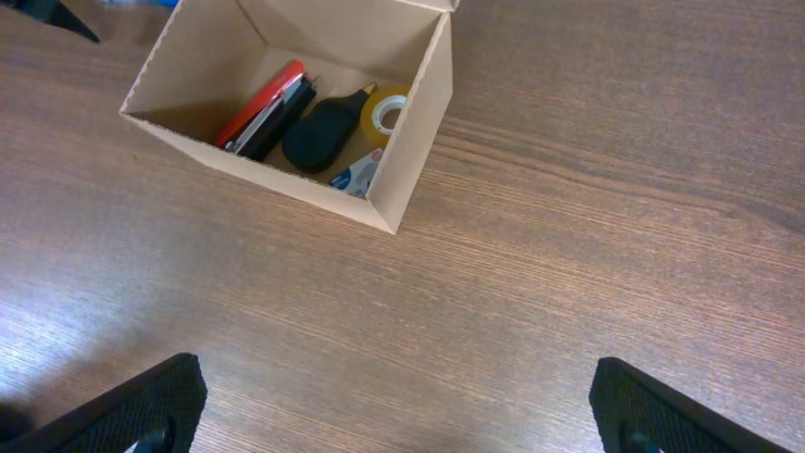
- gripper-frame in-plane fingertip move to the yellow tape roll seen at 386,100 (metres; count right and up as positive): (-0.012, 0.025)
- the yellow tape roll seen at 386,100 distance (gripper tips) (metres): 0.282
